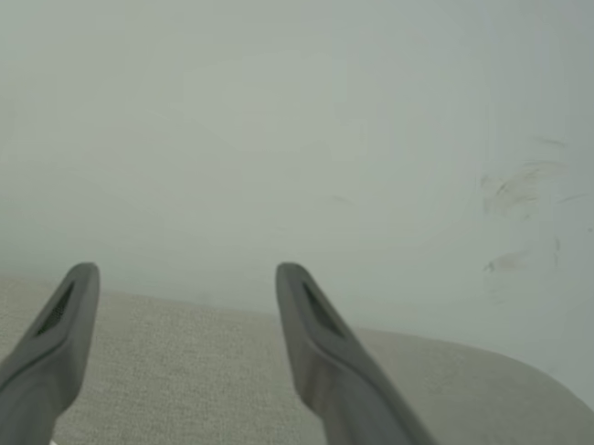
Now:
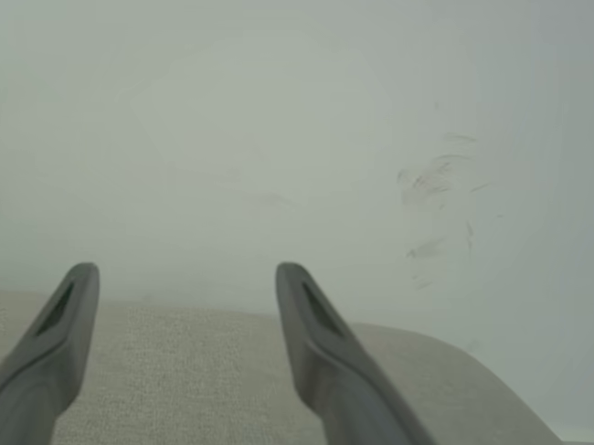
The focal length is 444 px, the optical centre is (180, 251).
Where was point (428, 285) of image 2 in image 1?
[507, 301]
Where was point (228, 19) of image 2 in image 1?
[302, 13]
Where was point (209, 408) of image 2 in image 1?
[278, 422]
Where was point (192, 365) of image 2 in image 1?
[258, 374]
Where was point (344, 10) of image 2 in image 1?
[429, 2]
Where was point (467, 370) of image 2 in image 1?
[559, 397]
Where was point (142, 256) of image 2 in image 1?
[200, 256]
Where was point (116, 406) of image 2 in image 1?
[180, 412]
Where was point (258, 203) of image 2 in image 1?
[325, 206]
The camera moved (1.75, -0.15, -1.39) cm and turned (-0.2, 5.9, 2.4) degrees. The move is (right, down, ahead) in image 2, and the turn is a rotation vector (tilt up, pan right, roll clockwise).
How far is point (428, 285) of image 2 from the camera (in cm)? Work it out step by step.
Match in image 1: (507, 301)
Lens distortion: too large to triangulate
Estimated depth: about 59.5 cm
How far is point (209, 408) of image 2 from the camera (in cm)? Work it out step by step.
Match in image 1: (278, 422)
Lens distortion: small
With the camera's turn undone = (278, 422) rotated by (0.2, -5.9, -2.4) degrees = (238, 414)
Shift in x = 238 - 209 = 29 px
Pixels from centre = 238 - 180 = 58 px
Depth = (focal length * move right - pixels from centre * move ahead) / shift = (444 * 1.75 - 58 * (-1.39)) / 29 = (777 - (-80.62)) / 29 = 857.62 / 29 = 29.6 cm
